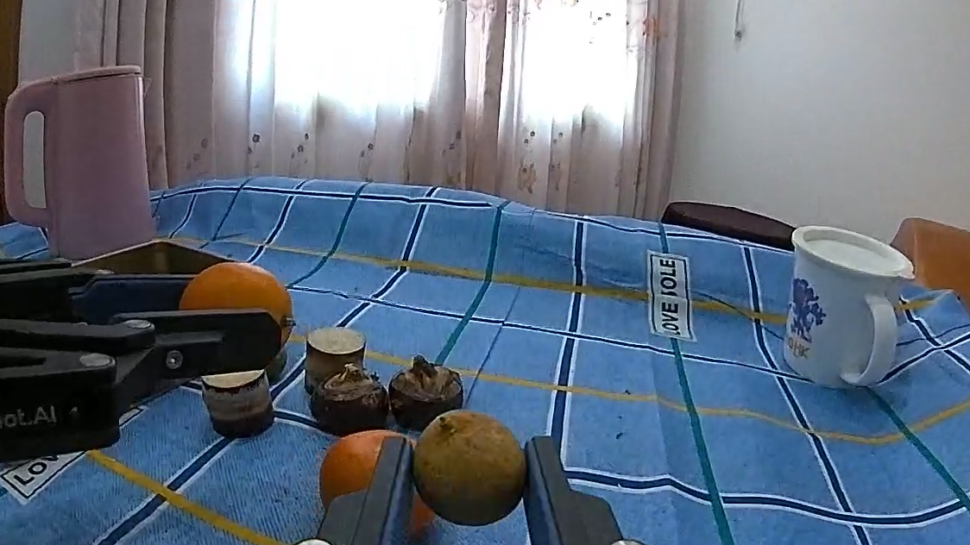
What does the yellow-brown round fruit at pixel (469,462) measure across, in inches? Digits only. 0.9
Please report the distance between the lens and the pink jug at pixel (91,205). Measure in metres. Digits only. 0.476
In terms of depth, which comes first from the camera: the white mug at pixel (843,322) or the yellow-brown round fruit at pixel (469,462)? yellow-brown round fruit
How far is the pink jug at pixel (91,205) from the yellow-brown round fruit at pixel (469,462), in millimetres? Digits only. 577
